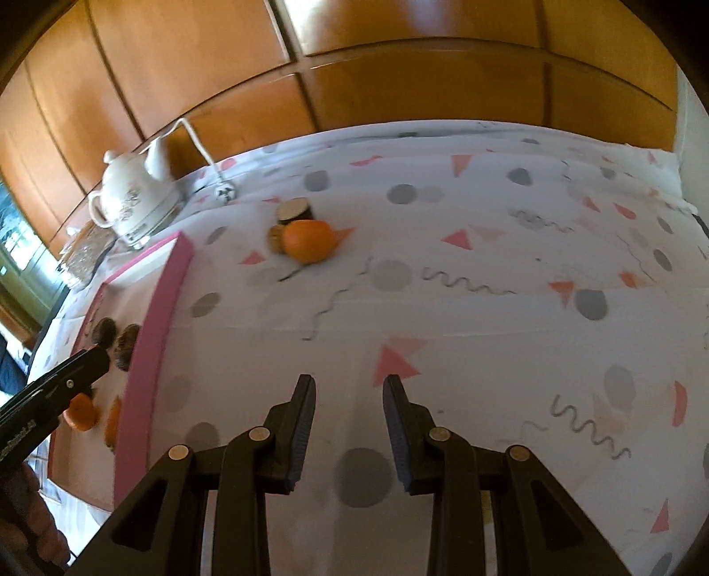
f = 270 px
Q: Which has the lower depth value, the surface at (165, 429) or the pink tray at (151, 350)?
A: The surface at (165, 429) is the nearer one.
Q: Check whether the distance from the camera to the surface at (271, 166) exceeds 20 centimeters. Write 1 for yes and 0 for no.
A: 1
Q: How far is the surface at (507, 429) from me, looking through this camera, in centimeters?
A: Approximately 11.4 centimeters.
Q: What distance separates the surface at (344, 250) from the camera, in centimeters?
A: Close to 22.4 centimeters.
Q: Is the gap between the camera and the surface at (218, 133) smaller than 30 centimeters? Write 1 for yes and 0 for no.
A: 0
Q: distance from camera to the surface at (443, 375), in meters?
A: Maybe 0.143 meters.
